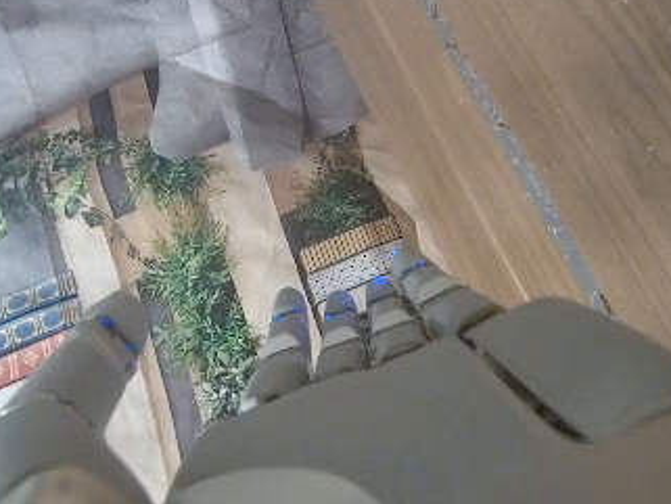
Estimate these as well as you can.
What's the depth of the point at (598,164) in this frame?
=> Looks like 21.9 centimetres.
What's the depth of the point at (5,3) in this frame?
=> Looks like 62.5 centimetres.
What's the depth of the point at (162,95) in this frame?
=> Looks like 60.3 centimetres.
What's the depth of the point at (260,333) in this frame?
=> Looks like 51.9 centimetres.
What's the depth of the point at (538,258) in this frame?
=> Looks like 31.7 centimetres.
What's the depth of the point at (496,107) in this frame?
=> Looks like 28.4 centimetres.
